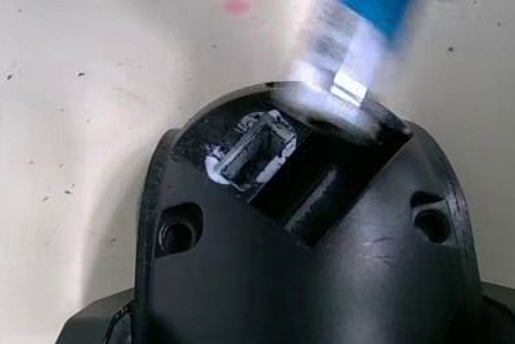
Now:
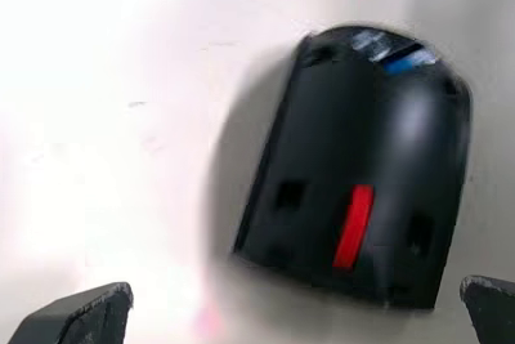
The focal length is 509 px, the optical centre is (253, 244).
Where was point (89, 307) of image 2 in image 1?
on the gripper
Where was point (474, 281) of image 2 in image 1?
on the gripper
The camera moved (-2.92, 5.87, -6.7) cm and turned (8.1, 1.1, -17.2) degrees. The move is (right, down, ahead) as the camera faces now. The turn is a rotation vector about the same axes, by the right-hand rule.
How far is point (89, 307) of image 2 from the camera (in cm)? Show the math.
Match in image 1: it moves with the camera, so can't triangulate
Estimated depth ≈ 8.2 cm
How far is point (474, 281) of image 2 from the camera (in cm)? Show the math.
Match in image 1: it moves with the camera, so can't triangulate
Estimated depth ≈ 10.3 cm
